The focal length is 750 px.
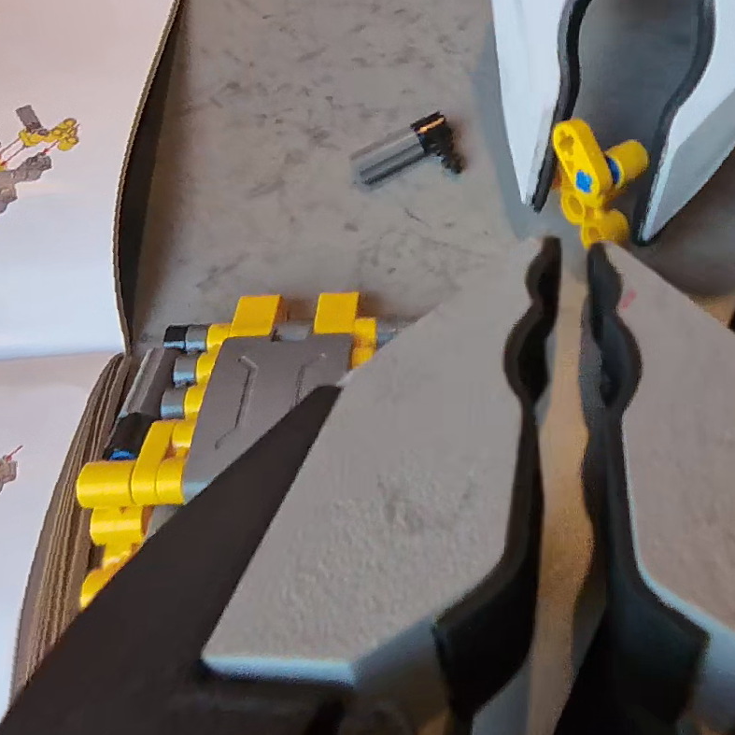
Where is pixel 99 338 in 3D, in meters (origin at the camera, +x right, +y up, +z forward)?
(-0.051, 0.007, 0.176)

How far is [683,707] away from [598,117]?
141 millimetres

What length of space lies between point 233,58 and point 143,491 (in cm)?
11.8

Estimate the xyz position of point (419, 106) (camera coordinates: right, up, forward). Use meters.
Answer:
(0.014, 0.064, 0.185)

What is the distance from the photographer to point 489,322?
106 millimetres

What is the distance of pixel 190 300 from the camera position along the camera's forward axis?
18.0cm

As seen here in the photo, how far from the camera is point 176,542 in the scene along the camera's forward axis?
0.084 metres

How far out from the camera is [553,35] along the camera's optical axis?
0.132 m

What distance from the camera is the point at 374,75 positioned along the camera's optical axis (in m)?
0.191

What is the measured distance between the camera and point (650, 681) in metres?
0.072

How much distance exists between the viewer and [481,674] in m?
0.074

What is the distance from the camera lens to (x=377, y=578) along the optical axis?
0.076 meters

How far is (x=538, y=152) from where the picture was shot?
145mm

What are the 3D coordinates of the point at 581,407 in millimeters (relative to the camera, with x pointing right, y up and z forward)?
(44, -8, 148)
